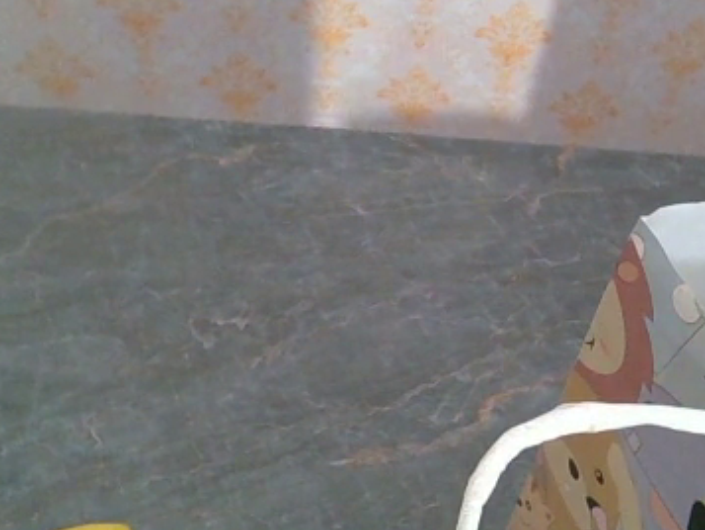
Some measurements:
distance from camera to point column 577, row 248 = 57.3 cm
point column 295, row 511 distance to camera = 41.4 cm
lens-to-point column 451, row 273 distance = 54.5 cm
